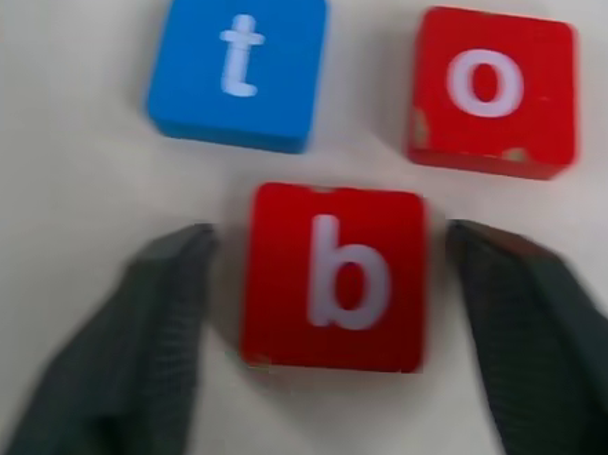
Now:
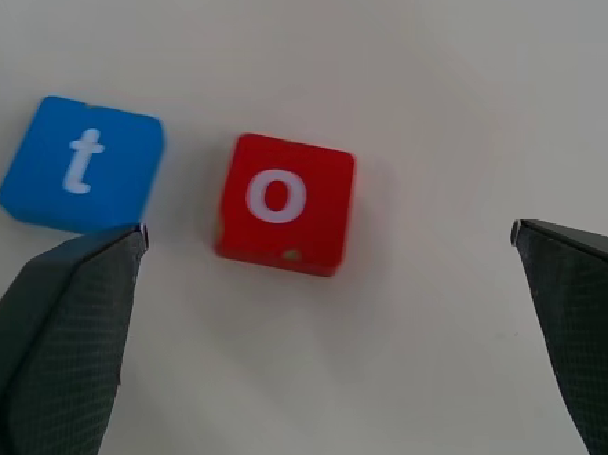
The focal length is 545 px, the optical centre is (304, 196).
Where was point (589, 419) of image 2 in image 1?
on the gripper
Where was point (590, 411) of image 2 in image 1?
on the gripper
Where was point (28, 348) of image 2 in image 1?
on the gripper
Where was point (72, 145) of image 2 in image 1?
moved
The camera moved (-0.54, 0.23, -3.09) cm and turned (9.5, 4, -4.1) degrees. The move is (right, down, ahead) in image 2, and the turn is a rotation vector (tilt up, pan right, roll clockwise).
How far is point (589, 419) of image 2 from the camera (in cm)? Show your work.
Same point in image 1: it moves with the camera, so can't triangulate
Estimated depth ≈ 7.7 cm
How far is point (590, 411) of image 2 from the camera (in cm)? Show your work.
Same point in image 1: it moves with the camera, so can't triangulate
Estimated depth ≈ 7.6 cm
